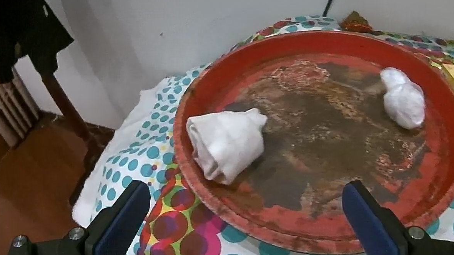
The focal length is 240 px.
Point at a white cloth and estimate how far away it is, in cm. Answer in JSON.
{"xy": [226, 139], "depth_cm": 19.9}
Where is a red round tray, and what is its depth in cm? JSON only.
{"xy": [316, 84], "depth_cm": 30.7}
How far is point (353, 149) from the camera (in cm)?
21.7
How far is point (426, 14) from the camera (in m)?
0.34
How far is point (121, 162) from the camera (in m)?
0.40
